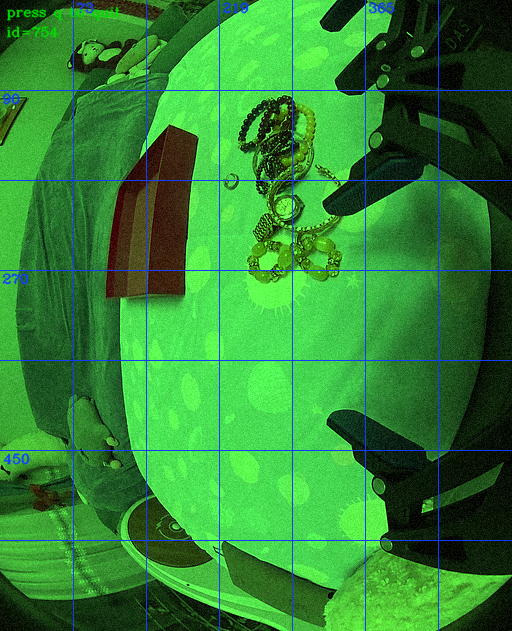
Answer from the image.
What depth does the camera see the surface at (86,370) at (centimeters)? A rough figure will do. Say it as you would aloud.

One hundred eight centimetres.

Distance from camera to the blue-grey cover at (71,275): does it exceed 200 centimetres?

No.

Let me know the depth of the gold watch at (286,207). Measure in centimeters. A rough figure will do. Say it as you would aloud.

Seventeen centimetres.

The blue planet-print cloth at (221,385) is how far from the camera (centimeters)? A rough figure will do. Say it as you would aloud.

Twenty-four centimetres.

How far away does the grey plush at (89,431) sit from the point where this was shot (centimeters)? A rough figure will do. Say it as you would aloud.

Eighty-four centimetres.

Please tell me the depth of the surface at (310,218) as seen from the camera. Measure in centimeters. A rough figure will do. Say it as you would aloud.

Seventeen centimetres.

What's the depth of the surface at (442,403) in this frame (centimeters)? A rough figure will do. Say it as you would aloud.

Ten centimetres.

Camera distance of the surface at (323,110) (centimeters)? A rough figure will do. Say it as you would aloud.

Fifteen centimetres.

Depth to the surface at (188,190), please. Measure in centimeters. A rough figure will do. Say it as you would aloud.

Twenty-seven centimetres.

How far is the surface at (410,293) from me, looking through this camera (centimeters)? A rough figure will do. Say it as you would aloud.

Twelve centimetres.

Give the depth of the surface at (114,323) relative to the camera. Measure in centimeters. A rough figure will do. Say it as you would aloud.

Eighty-one centimetres.

